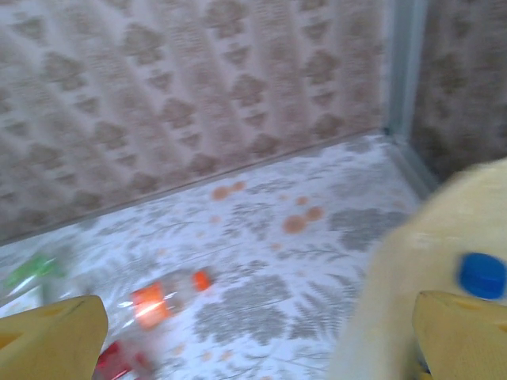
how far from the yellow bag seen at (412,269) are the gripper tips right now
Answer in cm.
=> Distance is 10.8 cm.
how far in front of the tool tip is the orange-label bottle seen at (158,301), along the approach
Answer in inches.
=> Looks like 10.8 in.
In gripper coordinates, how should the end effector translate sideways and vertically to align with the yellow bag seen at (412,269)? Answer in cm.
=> The gripper should go 8.3 cm right and 3.6 cm down.
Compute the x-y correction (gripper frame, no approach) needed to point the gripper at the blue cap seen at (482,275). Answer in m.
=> Aligning the claw with the blue cap seen at (482,275) in the gripper frame takes 0.151 m right and 0.067 m down.
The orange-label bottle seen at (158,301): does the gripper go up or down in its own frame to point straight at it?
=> Move down.
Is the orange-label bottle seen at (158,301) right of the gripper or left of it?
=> The answer is left.
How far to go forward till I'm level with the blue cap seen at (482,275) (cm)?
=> About 9.1 cm along the axis.
